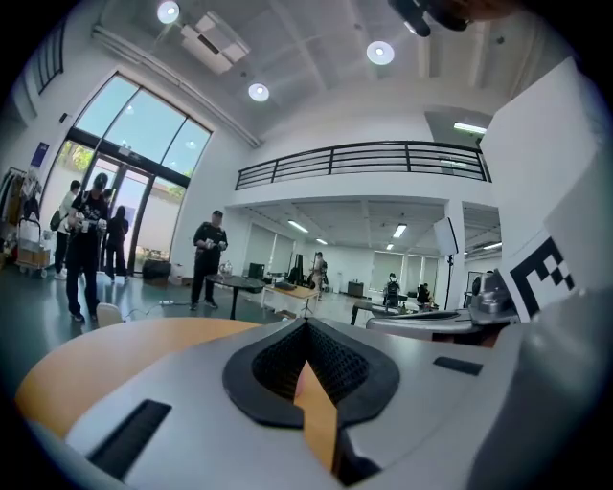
- Can you tell how far the point at x=205, y=144 is from the camera?
[a] 4.58 m
[b] 1.41 m
[c] 2.54 m
[d] 8.25 m
- [c]
- What's the z-distance of the point at x=194, y=224 from the camera?
[a] 4.15 m
[b] 2.61 m
- [b]
- Estimate how far the point at x=243, y=154 lies from the point at x=317, y=215 in the physical scene.
[a] 1.29 m
[b] 2.58 m
[c] 10.30 m
[d] 5.16 m
- [b]
- How far away does the point at x=225, y=160 sit from the point where this was shot?
[a] 2.93 m
[b] 13.35 m
[c] 6.25 m
- [a]
- Identify whichever of the point at x=243, y=154 and the point at x=284, y=243 lies farther from the camera.
[a] the point at x=243, y=154
[b] the point at x=284, y=243
- [b]
- Please tell me whether the point at x=317, y=215 or the point at x=429, y=167 is farther from the camera.
[a] the point at x=317, y=215
[b] the point at x=429, y=167
- [a]
